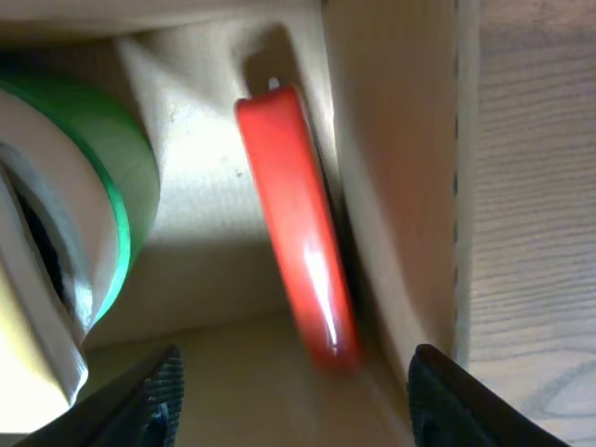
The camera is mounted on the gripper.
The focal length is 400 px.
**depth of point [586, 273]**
From where the picture was taken, point [586, 273] is about 21.1 centimetres away.

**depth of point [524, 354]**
From where the picture was taken, point [524, 354] is about 22.8 centimetres away.

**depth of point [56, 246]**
From where the picture was taken, point [56, 246] is about 9.4 centimetres away.

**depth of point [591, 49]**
From where the picture was taken, point [591, 49] is about 16.6 centimetres away.

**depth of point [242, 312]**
From where the picture was taken, point [242, 312] is about 19.1 centimetres away.

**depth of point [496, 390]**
From where the picture was taken, point [496, 390] is about 23.7 centimetres away.

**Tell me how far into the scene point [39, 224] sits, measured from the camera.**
The z-distance from the camera to point [39, 224] is 9.2 centimetres.

